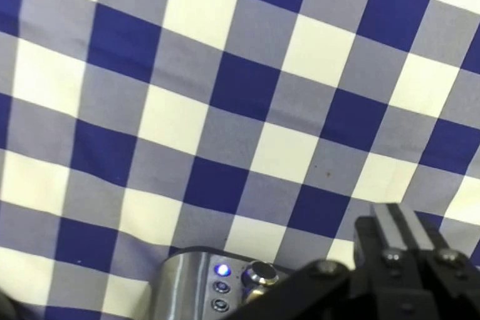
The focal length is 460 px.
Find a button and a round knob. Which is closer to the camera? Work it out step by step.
Button: at (220, 304), depth ≈ 30.0 cm
Round knob: at (259, 275), depth ≈ 33.0 cm
Comparison: 30.0 < 33.0
Closer to the camera: button
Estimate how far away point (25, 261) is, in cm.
37.4
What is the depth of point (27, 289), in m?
0.384
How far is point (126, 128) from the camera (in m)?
0.343
